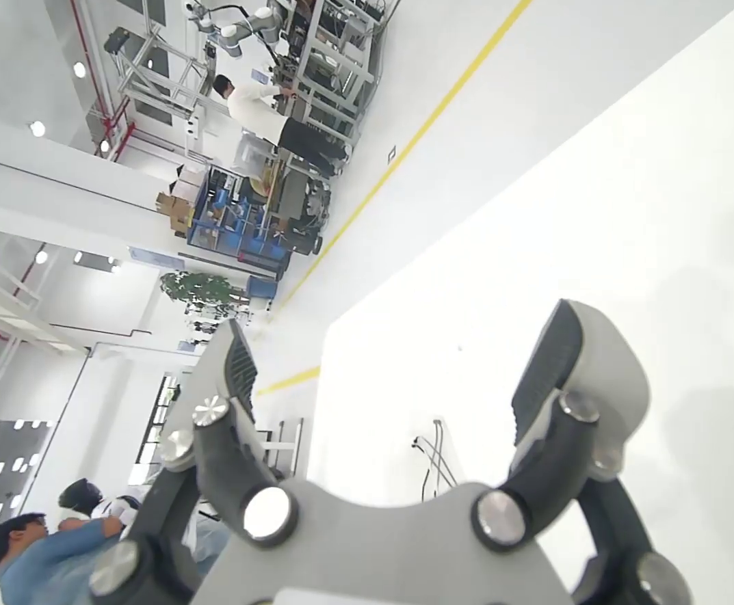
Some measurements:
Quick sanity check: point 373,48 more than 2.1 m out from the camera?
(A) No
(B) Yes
B
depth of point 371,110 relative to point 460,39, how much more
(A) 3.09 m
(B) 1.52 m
B
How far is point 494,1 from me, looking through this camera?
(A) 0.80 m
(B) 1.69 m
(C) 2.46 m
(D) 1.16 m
B
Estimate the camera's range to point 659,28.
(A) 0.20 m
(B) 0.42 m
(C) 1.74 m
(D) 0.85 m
D
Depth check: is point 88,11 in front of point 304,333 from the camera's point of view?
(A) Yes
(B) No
B
